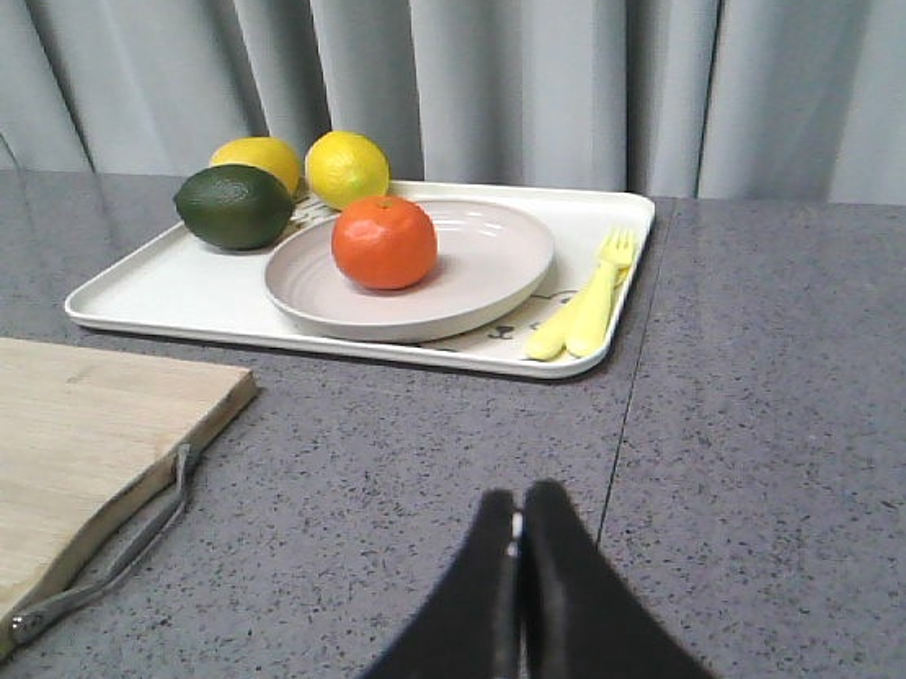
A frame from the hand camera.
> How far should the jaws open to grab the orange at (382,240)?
6.9 cm
